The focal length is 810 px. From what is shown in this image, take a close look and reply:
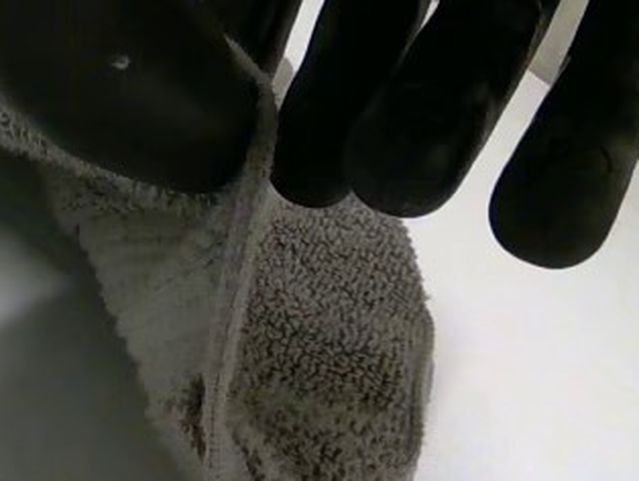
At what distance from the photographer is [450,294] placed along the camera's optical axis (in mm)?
287

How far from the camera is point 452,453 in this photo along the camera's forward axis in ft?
0.728

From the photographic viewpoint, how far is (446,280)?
11.55 inches

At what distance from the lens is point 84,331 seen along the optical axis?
0.563 ft

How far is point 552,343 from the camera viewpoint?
11.89 inches

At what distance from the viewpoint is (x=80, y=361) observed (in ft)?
0.545

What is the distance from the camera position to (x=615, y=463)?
26.4 cm

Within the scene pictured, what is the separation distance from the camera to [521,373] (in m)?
0.273

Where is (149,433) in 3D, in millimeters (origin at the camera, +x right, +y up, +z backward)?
(-35, -40, -163)

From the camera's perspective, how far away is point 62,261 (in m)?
0.180
